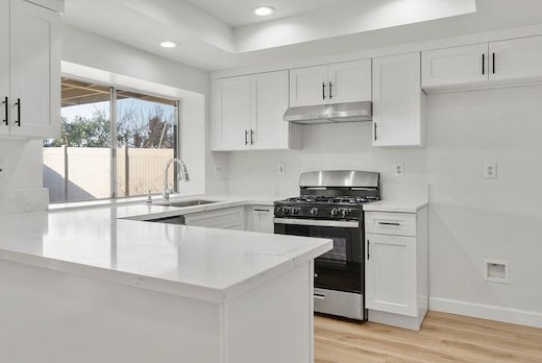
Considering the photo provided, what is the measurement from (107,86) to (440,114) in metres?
2.89

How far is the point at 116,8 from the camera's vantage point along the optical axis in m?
2.50

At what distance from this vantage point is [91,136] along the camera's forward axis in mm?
3372

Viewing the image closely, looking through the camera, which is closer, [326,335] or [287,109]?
[326,335]

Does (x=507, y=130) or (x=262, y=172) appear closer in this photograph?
(x=507, y=130)

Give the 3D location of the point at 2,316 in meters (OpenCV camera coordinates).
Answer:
(-1.04, 0.52, 1.55)

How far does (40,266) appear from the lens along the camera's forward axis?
1.31m

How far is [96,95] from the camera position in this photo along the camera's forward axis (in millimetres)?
3442

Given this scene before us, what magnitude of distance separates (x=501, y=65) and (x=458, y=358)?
2075 mm

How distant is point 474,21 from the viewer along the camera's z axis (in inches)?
114

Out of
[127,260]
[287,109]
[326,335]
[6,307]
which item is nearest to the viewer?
[127,260]

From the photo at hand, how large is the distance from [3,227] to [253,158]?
2.85 m

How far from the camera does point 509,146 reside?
3.35 metres

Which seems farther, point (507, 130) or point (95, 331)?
point (507, 130)

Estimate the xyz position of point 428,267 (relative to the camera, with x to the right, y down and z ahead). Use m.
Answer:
(1.35, 0.73, 3.62)

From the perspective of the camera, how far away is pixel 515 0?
2.51 meters

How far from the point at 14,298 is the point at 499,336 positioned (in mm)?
3105

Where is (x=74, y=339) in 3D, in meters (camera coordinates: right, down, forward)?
(-0.64, 0.51, 1.31)

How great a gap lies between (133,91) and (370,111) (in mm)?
2175

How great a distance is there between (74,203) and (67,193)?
0.10m

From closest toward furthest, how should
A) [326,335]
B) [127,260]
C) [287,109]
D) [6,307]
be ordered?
[127,260], [6,307], [326,335], [287,109]

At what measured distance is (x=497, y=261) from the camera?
3.40m

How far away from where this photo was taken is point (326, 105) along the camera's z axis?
369cm
